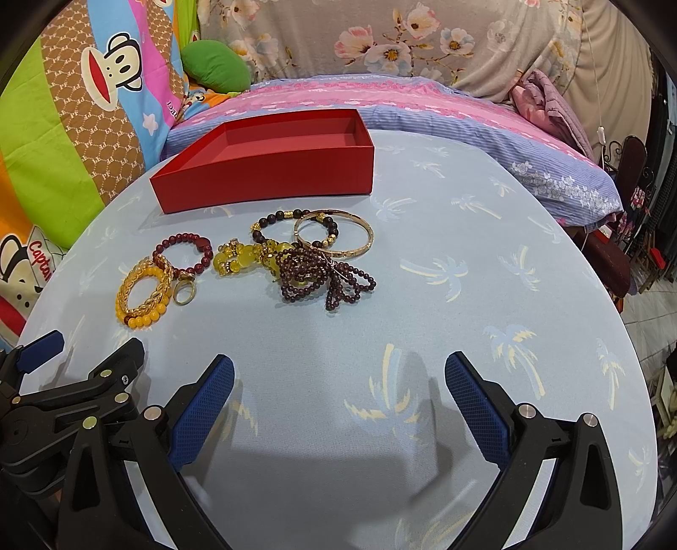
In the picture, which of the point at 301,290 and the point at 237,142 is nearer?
the point at 301,290

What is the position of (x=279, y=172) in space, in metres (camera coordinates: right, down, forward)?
(-0.056, -0.105, 0.226)

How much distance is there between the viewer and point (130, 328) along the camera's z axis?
14.9 centimetres

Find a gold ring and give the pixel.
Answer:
(185,292)

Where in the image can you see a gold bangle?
(360, 249)

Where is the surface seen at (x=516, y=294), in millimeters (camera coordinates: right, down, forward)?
(129, 7, 161)

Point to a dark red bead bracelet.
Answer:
[180, 243]

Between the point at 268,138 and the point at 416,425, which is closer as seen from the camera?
the point at 416,425

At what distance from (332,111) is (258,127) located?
0.435 feet

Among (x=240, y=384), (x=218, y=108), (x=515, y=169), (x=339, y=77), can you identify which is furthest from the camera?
(x=339, y=77)

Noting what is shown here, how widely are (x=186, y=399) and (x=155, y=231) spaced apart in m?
0.236

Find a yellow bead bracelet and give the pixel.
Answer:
(142, 320)

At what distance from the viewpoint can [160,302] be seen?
159mm

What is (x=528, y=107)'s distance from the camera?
2.318ft

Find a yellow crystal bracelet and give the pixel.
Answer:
(237, 260)

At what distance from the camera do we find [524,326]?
5.64 inches

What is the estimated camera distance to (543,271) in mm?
175

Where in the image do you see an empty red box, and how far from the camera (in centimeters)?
(271,177), 22.9 centimeters

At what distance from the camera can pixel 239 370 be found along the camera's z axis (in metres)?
0.133

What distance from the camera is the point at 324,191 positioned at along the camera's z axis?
0.244 m

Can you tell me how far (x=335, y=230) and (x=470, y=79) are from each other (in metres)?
1.276

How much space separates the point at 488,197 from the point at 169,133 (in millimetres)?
674

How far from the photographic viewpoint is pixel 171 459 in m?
0.052
